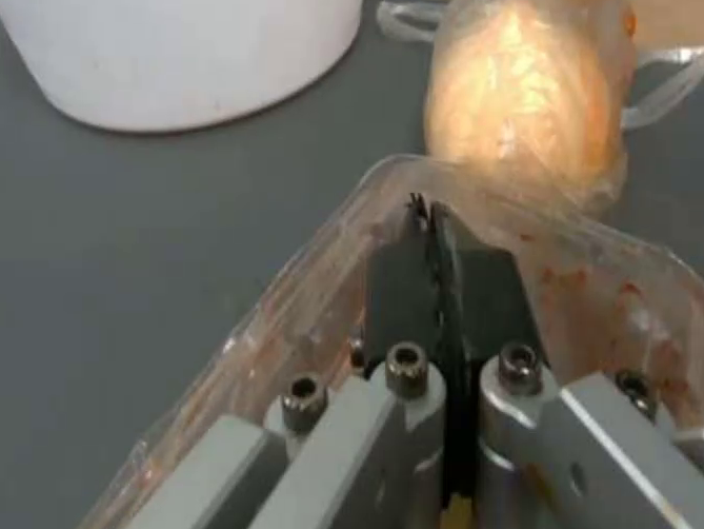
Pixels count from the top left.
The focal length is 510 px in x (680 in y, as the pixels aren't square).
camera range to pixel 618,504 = 3 inches.
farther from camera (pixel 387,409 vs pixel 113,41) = Pixel 113,41.
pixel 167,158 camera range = 9 inches.
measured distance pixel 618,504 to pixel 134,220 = 8 inches.
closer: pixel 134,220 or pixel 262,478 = Pixel 262,478.
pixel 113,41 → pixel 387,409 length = 8 inches.
